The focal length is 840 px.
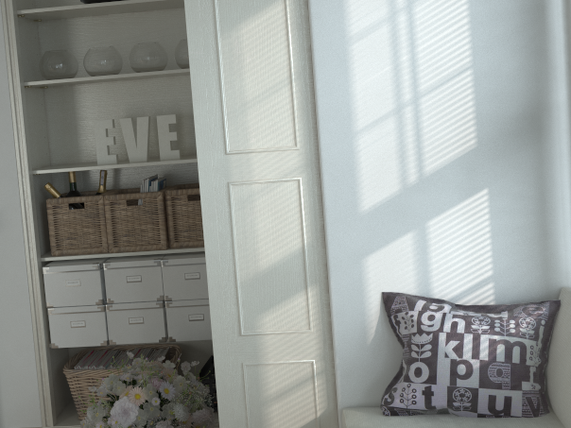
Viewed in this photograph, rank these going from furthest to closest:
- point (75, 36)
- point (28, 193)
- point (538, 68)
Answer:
point (75, 36) → point (28, 193) → point (538, 68)

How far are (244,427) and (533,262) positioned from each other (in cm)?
109

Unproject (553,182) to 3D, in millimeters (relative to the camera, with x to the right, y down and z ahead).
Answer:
(838, -100, 2671)

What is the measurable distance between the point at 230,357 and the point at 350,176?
0.73 meters

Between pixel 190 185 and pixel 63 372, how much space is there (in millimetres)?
1059

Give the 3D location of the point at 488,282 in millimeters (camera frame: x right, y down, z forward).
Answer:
(644, 214, 2724)

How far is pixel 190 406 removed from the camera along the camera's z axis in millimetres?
3405

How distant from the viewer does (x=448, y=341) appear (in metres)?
2.58

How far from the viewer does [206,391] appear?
3596mm

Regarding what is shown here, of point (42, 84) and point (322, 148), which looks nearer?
point (322, 148)

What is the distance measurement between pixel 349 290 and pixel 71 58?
1882 mm

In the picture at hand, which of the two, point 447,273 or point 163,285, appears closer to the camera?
point 447,273

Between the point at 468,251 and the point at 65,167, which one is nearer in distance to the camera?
the point at 468,251

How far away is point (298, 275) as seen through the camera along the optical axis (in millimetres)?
2785

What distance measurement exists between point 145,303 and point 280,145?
1384 millimetres

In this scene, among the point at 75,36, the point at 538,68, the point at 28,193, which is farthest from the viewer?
the point at 75,36

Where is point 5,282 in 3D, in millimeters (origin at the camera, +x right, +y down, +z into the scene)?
(-1294, 319, 3837)

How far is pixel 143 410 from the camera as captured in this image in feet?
10.7

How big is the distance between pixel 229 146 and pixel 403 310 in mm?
763

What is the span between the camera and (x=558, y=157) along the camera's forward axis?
8.72 feet

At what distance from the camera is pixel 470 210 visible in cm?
269

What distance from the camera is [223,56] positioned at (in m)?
2.70

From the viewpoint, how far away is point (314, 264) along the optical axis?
9.10 ft
